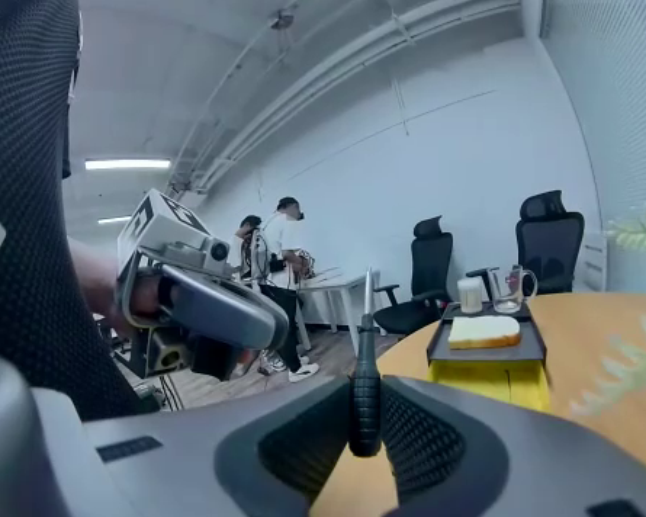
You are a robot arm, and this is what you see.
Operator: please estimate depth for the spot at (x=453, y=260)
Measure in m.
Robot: 1.70
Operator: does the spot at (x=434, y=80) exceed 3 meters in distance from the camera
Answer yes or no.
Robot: No.
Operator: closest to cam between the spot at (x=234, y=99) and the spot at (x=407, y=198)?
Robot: spot at (x=407, y=198)
